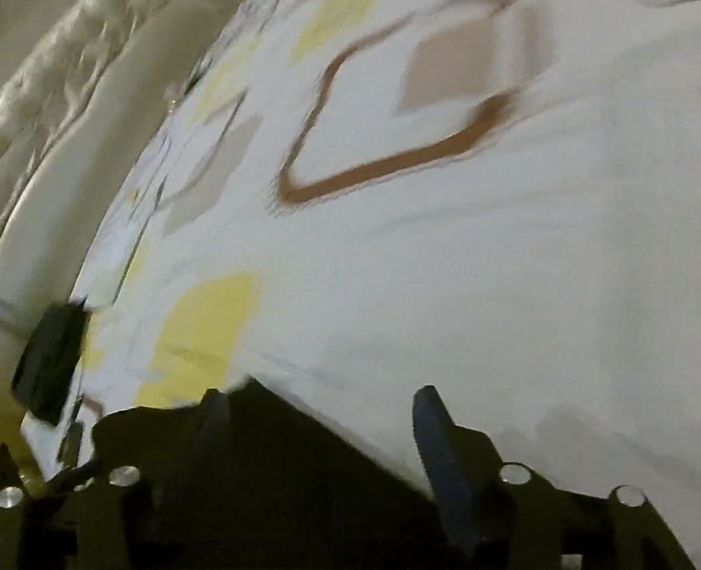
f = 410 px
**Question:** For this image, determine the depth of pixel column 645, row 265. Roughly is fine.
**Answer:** 13 cm

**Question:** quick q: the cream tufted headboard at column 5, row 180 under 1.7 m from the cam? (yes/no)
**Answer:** yes

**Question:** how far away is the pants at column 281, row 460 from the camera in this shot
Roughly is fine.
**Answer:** 19 cm

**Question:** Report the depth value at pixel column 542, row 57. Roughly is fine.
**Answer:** 21 cm

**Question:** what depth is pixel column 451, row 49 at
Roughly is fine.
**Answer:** 27 cm

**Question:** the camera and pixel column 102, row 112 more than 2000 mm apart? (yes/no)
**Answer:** no

